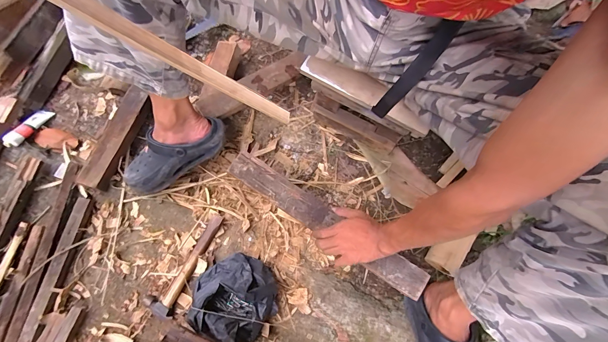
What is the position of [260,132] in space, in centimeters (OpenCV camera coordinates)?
(-12.2, -10.9, 82.0)

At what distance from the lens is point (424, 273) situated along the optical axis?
56.7cm

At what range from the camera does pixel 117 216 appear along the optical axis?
2.341 feet

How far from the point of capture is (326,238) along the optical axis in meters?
0.558

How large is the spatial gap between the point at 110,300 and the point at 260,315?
350 mm

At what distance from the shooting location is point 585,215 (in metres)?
0.268

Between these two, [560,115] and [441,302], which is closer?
[560,115]

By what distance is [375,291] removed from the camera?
0.693 meters

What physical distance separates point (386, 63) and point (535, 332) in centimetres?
42.7

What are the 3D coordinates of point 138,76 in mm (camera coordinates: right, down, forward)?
(-301, -172, 530)

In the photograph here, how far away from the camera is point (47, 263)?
665mm

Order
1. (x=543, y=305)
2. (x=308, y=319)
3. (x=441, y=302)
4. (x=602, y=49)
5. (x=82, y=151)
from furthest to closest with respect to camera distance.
(x=82, y=151) → (x=308, y=319) → (x=441, y=302) → (x=543, y=305) → (x=602, y=49)

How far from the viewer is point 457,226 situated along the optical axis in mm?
345

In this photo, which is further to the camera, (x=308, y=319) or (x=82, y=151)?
(x=82, y=151)

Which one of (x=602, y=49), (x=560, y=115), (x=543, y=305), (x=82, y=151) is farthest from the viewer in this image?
(x=82, y=151)

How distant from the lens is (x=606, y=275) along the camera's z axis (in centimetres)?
26.8

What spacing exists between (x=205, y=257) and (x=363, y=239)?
372 millimetres

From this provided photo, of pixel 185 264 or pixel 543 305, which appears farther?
pixel 185 264

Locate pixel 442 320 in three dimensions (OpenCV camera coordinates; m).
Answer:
(0.268, 0.289, 0.565)

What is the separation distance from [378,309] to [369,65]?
52.0 cm

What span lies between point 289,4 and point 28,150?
82.8 centimetres

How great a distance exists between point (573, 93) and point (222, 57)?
2.562ft

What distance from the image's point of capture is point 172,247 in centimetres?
68.4
